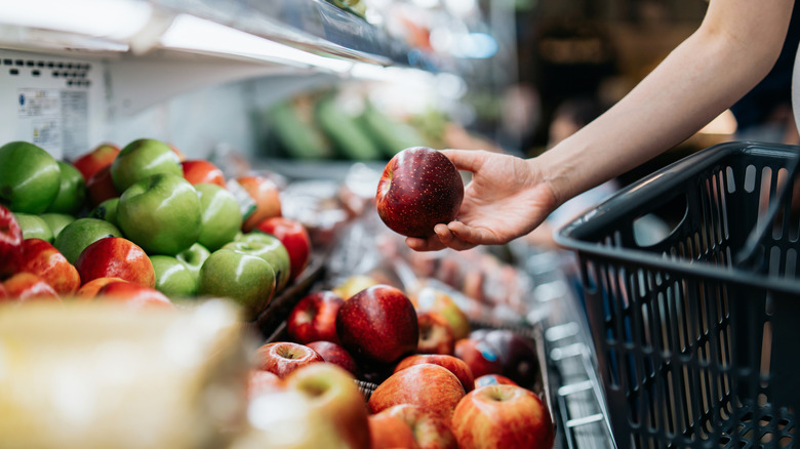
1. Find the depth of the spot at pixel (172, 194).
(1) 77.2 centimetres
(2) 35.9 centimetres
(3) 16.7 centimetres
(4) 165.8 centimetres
1
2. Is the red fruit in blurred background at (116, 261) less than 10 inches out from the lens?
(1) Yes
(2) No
2
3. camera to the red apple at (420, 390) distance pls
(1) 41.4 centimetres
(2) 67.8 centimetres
2
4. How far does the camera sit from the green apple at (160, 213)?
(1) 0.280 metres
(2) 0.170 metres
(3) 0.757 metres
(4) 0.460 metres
3
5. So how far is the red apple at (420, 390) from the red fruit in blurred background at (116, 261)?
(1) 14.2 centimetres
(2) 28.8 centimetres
2
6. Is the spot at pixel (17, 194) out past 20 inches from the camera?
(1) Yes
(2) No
1
